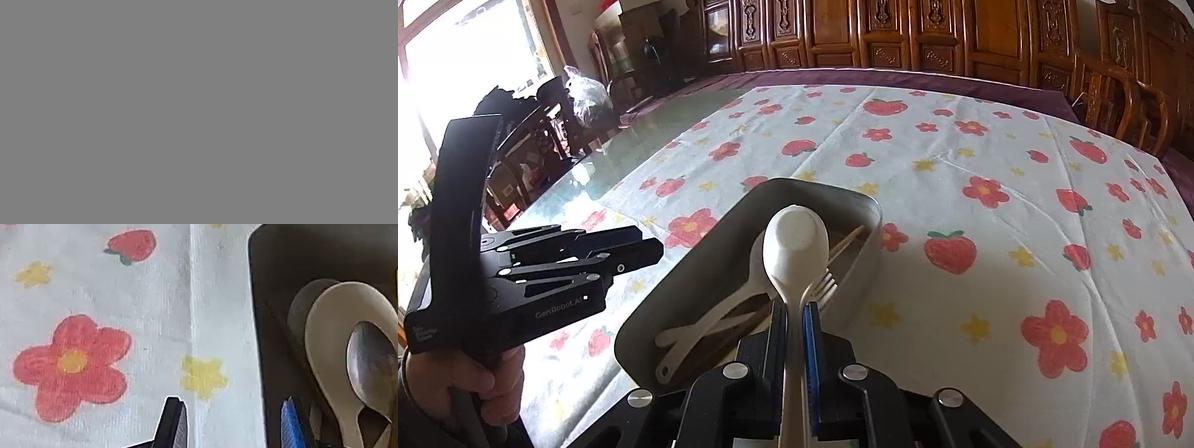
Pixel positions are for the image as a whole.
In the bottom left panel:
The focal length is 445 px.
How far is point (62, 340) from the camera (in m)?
0.245
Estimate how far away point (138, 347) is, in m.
0.242
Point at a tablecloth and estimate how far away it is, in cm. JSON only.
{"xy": [92, 242], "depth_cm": 30.2}
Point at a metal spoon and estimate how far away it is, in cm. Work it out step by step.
Position in the image: (370, 362)
Endpoints: (372, 323), (372, 409)
Apparent size = 409 - 323 = 86 px
Real size ~ 4.1 cm
Depth = focal length * real size / apparent size = 445 * 4.1 / 86 = 21.2 cm
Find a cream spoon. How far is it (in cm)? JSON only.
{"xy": [341, 330], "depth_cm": 20.9}
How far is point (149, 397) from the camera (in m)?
0.221
